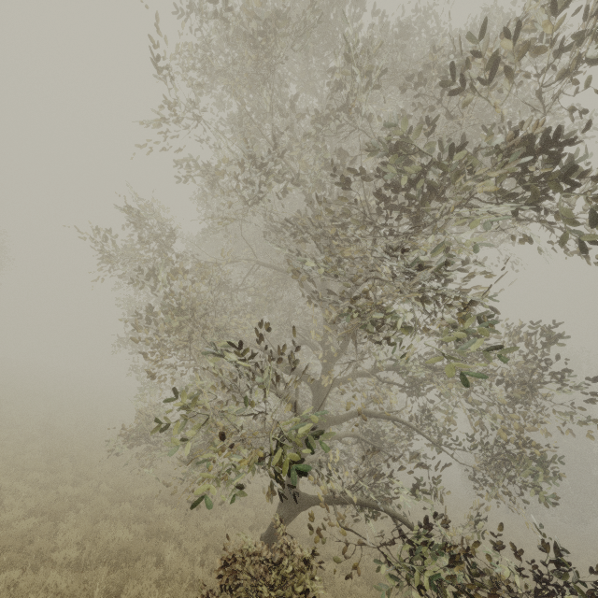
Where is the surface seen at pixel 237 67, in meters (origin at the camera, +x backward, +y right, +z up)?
(-6.23, -1.28, 4.82)

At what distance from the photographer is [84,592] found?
6066 mm

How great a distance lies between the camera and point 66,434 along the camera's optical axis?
1662 centimetres

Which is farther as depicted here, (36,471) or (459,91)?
(36,471)

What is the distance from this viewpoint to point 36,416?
18.4 m

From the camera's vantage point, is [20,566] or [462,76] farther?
[20,566]

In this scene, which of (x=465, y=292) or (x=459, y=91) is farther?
(x=465, y=292)

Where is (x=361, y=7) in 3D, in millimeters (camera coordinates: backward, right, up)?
(-7836, 1628, 7628)

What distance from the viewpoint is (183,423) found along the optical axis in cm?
437

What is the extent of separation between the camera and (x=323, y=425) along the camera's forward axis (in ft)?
27.2

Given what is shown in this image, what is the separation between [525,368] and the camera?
8.16 metres

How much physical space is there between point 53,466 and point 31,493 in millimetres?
1889

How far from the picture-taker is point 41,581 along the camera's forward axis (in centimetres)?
596

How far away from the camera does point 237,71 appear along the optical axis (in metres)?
6.29

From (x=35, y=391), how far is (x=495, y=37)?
113ft

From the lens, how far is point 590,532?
28969 mm

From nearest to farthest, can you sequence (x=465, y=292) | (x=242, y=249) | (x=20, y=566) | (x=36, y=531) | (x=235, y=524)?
1. (x=465, y=292)
2. (x=20, y=566)
3. (x=36, y=531)
4. (x=235, y=524)
5. (x=242, y=249)

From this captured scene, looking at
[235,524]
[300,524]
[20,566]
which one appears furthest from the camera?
[300,524]

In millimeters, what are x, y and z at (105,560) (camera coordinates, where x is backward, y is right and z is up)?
(-7238, -4694, -6322)

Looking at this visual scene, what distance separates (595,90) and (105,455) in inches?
729

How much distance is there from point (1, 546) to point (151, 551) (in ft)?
10.5

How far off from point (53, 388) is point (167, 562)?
2963 cm

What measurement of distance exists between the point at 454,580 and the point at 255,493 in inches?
458
